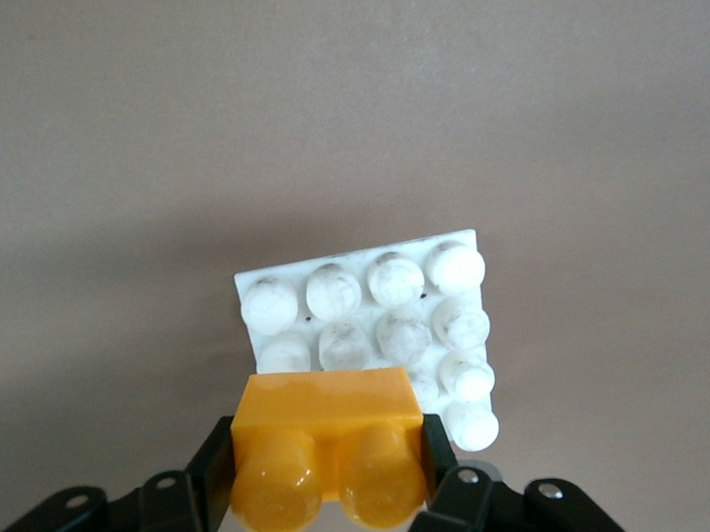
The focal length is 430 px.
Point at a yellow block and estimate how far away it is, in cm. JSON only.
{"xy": [318, 437], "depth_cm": 13.5}
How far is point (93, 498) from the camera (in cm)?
10.4
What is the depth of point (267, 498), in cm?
11.9
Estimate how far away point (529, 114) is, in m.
0.22
